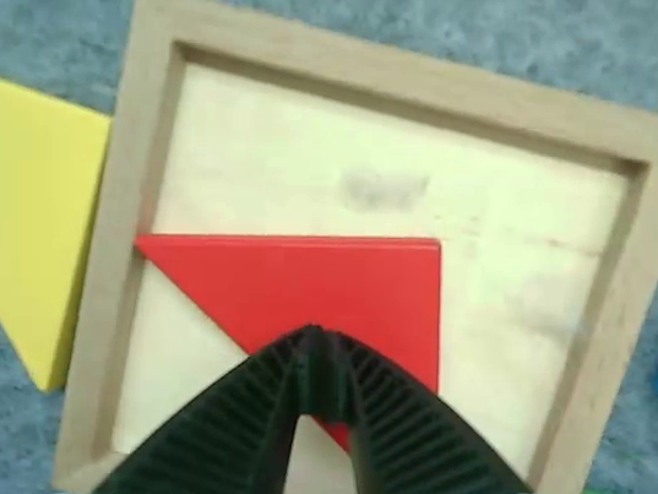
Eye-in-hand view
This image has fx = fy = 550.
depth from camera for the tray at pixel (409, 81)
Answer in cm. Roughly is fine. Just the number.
11
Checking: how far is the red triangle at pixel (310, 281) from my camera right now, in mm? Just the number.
118
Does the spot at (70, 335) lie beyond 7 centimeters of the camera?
yes
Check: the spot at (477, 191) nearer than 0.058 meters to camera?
no
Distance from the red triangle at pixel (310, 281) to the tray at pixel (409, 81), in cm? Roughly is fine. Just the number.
5
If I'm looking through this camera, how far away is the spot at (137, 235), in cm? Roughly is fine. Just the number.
12
